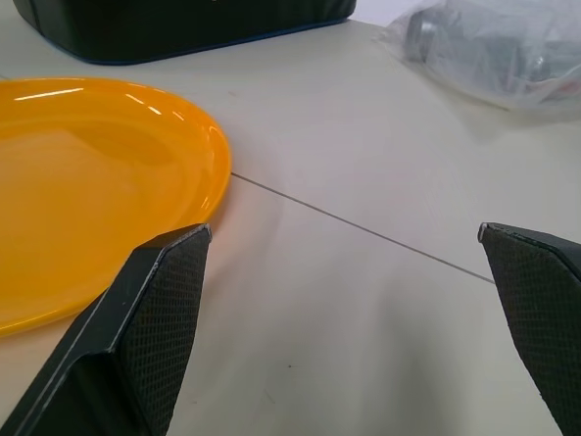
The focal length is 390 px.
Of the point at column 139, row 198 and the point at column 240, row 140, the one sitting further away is the point at column 240, row 140.
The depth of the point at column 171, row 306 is 7.4 centimeters.
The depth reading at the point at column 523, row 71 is 33.6 centimeters.
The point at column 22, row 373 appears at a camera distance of 12.0 centimeters.
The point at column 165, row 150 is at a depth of 23.0 centimeters.
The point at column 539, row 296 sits 7.9 centimeters from the camera.
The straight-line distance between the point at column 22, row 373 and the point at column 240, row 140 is 18.8 centimeters.
